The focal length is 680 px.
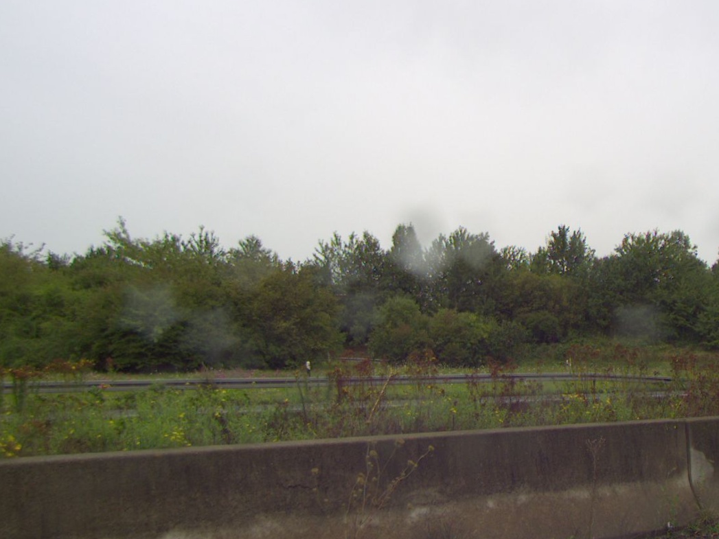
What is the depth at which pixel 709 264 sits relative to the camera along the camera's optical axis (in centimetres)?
6484

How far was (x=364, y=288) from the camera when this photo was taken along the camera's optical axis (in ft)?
217

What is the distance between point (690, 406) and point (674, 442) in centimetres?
122

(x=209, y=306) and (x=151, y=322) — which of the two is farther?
(x=209, y=306)

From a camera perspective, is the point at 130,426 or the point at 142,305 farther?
the point at 142,305

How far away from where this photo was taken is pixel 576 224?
70677 mm

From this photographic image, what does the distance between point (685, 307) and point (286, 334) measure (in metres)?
40.6

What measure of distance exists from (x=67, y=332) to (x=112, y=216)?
7.09 m

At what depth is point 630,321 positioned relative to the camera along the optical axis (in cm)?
5986

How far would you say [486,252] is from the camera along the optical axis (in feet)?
211

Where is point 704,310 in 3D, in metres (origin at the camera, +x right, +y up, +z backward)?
(30.85, -3.37, -57.35)

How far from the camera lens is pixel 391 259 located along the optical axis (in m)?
66.7

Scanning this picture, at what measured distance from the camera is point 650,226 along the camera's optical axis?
6413 cm

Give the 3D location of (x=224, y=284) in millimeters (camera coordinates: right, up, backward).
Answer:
(-6674, -769, -35115)

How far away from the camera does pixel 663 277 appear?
61325mm

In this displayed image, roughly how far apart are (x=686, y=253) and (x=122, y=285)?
2007 inches

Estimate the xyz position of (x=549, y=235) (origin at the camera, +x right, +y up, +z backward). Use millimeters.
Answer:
(20379, 3629, -71103)

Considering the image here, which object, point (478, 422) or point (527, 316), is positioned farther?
point (527, 316)

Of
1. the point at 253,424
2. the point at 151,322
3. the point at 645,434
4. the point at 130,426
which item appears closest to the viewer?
the point at 130,426

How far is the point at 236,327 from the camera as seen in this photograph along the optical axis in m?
34.7

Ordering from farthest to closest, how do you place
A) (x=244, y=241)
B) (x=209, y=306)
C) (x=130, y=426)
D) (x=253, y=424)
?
1. (x=244, y=241)
2. (x=209, y=306)
3. (x=253, y=424)
4. (x=130, y=426)

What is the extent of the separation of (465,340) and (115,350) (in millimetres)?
19119

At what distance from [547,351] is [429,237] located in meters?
16.2
